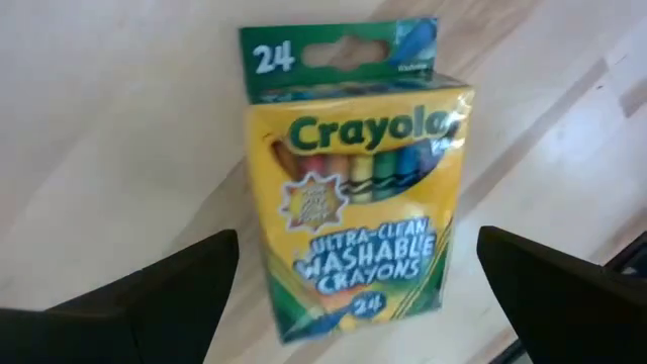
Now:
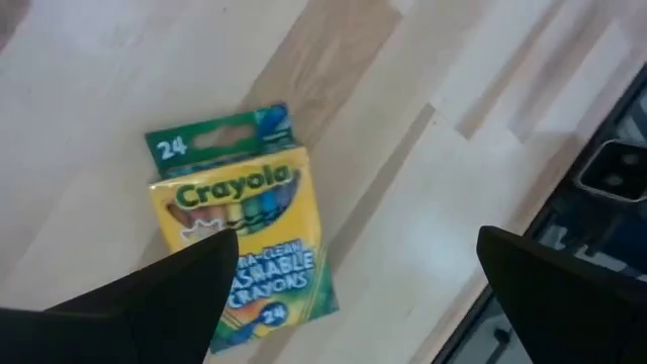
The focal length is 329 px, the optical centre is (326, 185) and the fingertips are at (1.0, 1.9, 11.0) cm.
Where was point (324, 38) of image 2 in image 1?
out of view
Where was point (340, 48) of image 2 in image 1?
out of view
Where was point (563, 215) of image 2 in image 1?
out of view
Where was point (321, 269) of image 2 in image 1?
[438, 258]
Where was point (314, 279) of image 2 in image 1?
[427, 269]
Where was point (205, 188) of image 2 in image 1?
[331, 126]
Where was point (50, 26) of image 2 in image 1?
out of view
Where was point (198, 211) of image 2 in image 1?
[314, 159]
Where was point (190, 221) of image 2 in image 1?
[300, 172]
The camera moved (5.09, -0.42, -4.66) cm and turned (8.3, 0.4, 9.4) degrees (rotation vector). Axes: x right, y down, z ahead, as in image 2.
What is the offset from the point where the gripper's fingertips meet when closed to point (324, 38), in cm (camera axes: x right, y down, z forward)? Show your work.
Same point in image 1: out of view, so can't triangulate
Depth ~ 16.8 cm
Right of the camera = (x - centre x) * depth / focal length = (324 - 326) * 16.8 / 329 = -0.1 cm
Down from the camera = (y - centre y) * depth / focal length = (38 - 185) * 16.8 / 329 = -7.5 cm
Offset = (right, down, depth) - fingertips = (-0.1, -7.5, 16.8) - (1.0, 1.9, 11.0) = (-1.1, -9.4, 5.8) cm
Would the fingertips close on that exact spot? no
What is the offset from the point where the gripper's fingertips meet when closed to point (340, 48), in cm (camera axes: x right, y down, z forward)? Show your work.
Same point in image 1: out of view, so can't triangulate
Depth ~ 17.2 cm
Right of the camera = (x - centre x) * depth / focal length = (340 - 326) * 17.2 / 329 = 0.7 cm
Down from the camera = (y - centre y) * depth / focal length = (48 - 185) * 17.2 / 329 = -7.2 cm
Offset = (right, down, depth) - fingertips = (0.7, -7.2, 17.2) - (1.0, 1.9, 11.0) = (-0.3, -9.1, 6.2) cm
Would the fingertips close on that exact spot? no
